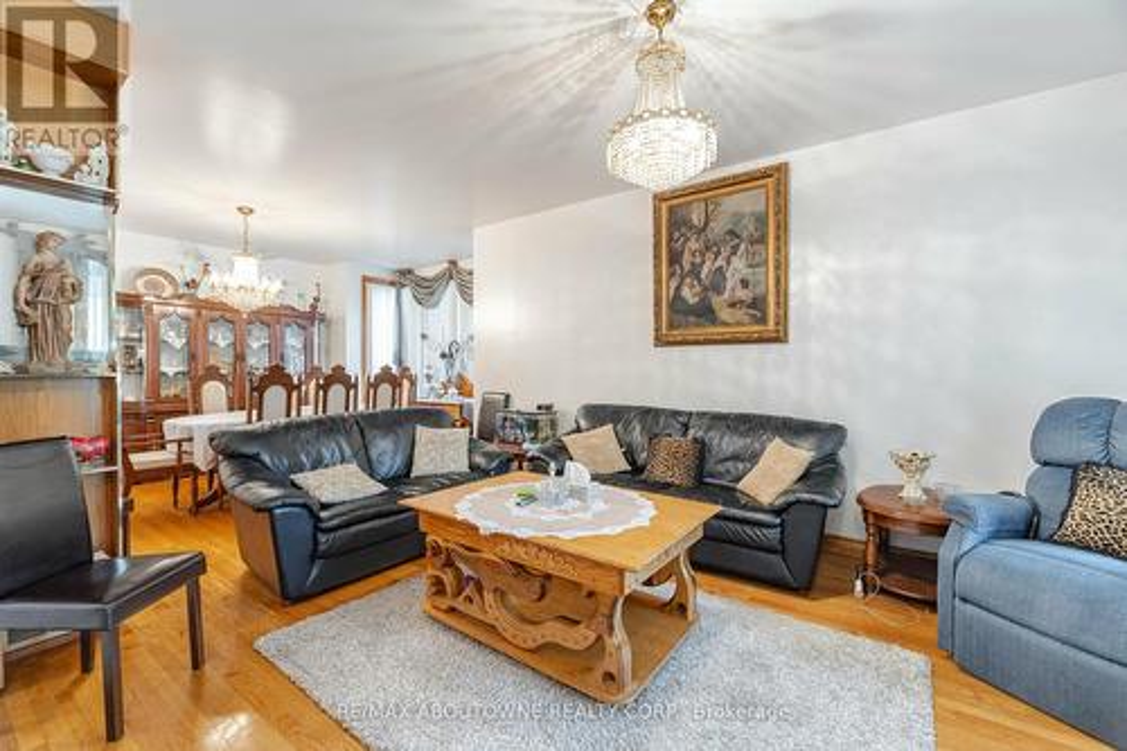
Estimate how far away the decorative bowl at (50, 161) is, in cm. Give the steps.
Opposite edges: (27, 151), (73, 164)
Real size ≈ 20.0 cm
Size in pixels = sqrt((73 - 27)^2 + (164 - 151)^2) = 48 px
Focal length ≈ 500 px
Depth = focal length * real size / size in pixels = 500 * 20.0 / 48 = 208.3 cm
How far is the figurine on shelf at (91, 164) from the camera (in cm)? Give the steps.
Opposite edges: (100, 142), (100, 187)
Real size ≈ 20.0 cm
Size in pixels = 187 - 142 = 45 px
Depth = focal length * real size / size in pixels = 500 * 20.0 / 45 = 222.2 cm
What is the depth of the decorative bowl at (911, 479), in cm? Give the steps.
Opposite edges: (911, 449), (911, 503)
Real size ≈ 28.1 cm
Size in pixels = 503 - 449 = 54 px
Depth = focal length * real size / size in pixels = 500 * 28.1 / 54 = 260.2 cm
